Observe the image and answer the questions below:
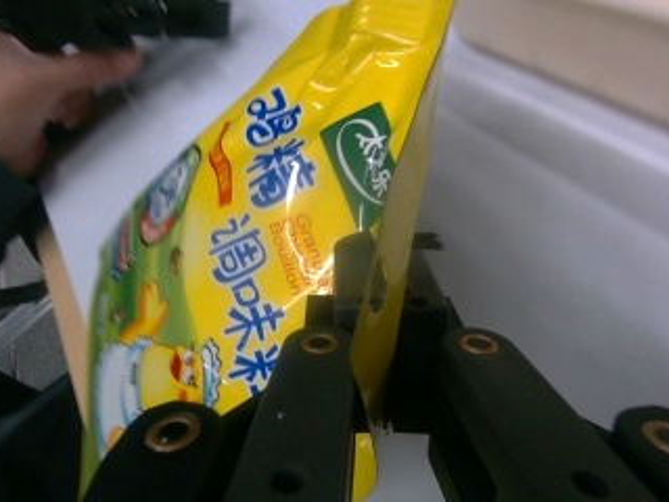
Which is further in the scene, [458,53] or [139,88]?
[139,88]

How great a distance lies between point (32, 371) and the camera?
4.089 ft

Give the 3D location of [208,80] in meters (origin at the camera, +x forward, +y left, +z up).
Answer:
(0.282, 0.079, 0.106)

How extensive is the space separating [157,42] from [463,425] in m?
0.35

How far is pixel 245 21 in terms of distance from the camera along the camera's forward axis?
0.30m

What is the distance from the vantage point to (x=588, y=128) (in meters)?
0.17

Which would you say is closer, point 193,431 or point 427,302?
point 193,431

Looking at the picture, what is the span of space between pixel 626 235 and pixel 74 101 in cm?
31.8

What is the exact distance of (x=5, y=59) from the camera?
0.825 feet

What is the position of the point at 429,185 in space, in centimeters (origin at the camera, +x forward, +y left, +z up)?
(18.2, -3.8, 2.6)

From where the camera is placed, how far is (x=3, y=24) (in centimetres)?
23.5

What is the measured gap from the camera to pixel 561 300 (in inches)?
5.64

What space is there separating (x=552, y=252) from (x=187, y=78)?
247 mm

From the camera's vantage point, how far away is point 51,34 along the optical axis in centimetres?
24.2

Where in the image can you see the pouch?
(239, 241)

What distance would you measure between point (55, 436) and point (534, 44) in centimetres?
33.3

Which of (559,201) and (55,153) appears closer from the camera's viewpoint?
(559,201)

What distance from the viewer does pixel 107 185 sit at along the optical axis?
272 millimetres
